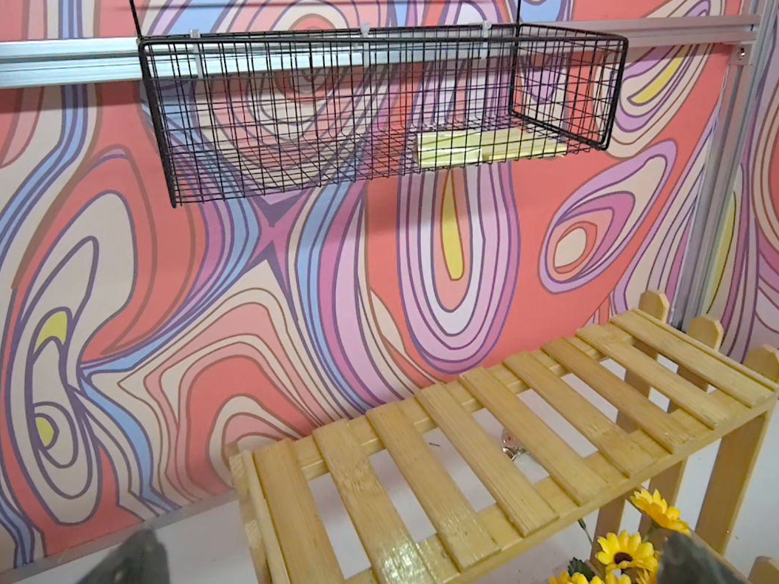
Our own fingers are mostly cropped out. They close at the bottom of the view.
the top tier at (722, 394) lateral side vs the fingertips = Right
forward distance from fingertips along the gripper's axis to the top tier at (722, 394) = 6 in
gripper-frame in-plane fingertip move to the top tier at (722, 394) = 7 in to the right; 4 in down
